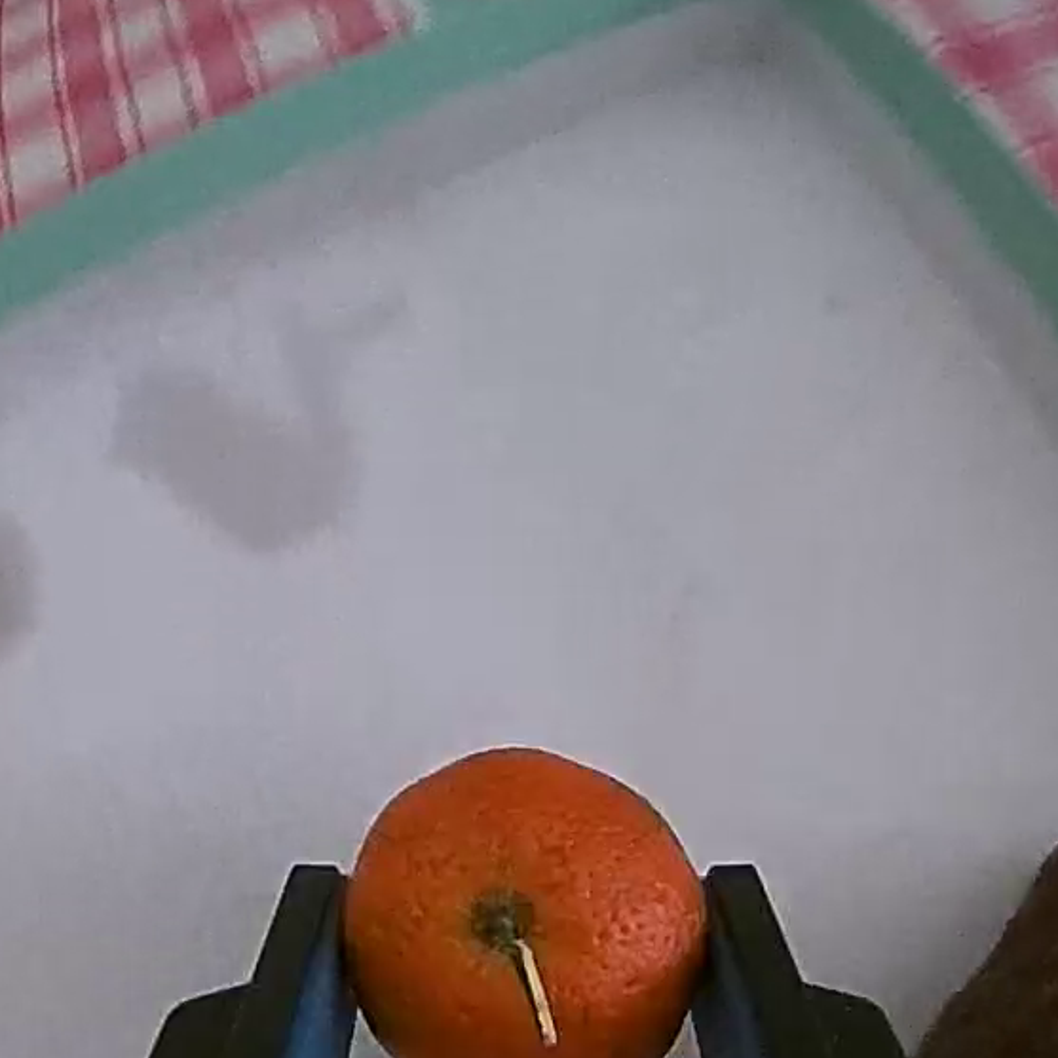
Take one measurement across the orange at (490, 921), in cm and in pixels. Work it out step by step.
Real size ≈ 3.4 cm
Opposite edges: (354, 870), (690, 996)
Apparent size = √((690 − 354)² + (996 − 870)²) = 359 px
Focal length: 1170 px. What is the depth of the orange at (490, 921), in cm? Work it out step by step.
Depth = focal length × real size ÷ apparent size = 1170 × 3.4 ÷ 359 = 11.1 cm
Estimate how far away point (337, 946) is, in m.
0.106
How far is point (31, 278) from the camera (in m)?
0.155
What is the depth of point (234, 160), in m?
0.153
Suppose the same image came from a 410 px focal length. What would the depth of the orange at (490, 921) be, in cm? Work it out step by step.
Depth = focal length × real size ÷ apparent size = 410 × 3.4 ÷ 359 = 3.9 cm
